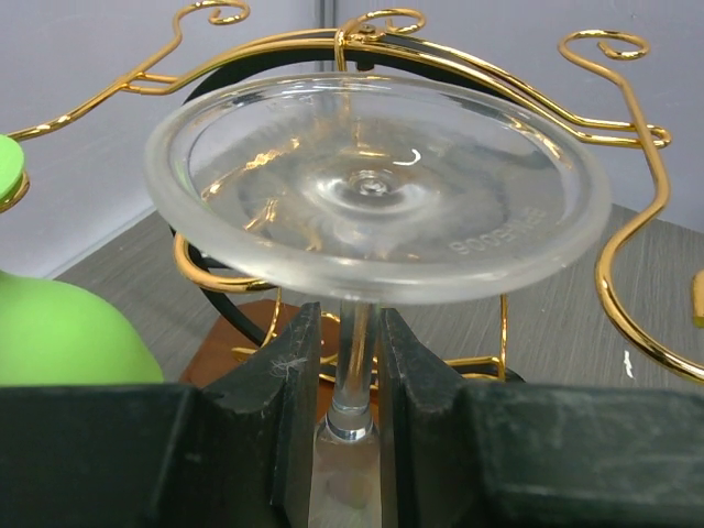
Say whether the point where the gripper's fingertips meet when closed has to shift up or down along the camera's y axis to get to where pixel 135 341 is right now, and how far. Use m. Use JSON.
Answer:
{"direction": "down", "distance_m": 0.029}

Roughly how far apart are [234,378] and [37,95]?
17.77 inches

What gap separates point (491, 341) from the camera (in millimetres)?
432

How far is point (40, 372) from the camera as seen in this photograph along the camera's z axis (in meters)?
0.207

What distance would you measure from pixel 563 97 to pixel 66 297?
25.87 inches

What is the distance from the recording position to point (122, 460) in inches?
1.22

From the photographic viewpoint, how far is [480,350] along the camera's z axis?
0.424 meters

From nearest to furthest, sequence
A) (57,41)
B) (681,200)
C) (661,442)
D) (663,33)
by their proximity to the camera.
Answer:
(661,442) < (57,41) < (663,33) < (681,200)

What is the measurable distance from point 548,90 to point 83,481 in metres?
0.721

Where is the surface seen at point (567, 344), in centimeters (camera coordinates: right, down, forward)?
(21.7, 8.0, 43.5)

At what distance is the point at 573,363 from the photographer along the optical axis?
41.9 cm

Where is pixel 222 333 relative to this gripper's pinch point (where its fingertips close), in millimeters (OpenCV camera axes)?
(-119, 47, 254)

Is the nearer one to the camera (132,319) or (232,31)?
(132,319)

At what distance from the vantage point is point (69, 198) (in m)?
0.461

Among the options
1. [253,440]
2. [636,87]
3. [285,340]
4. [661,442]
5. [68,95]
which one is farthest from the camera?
[636,87]

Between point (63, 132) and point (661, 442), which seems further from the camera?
point (63, 132)

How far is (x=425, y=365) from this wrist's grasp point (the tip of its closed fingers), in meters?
0.060

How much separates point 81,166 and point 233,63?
0.352 meters

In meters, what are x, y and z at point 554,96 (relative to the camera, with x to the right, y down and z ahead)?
(0.295, -0.247, 0.623)

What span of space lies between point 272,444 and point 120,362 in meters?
0.207

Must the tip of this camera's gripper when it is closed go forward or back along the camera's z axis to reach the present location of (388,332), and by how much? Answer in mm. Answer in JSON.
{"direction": "back", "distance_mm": 33}

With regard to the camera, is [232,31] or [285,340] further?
[232,31]

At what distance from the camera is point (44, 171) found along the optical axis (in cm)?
42.8

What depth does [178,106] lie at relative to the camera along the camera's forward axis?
21.23 inches

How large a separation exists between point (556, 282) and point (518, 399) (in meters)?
0.512

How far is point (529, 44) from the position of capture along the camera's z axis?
60.3 centimetres

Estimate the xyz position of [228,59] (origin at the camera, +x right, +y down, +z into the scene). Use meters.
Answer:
(-0.058, -0.096, 0.200)
